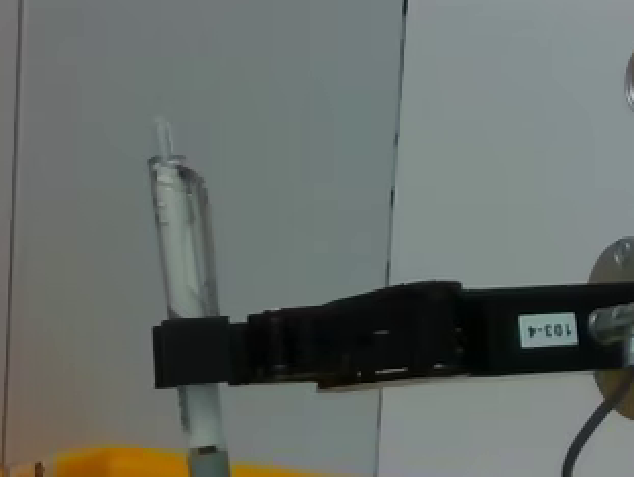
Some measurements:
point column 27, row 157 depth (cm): 53.3
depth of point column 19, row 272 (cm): 53.3
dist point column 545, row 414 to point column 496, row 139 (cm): 18.9
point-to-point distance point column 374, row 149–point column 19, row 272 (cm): 36.6
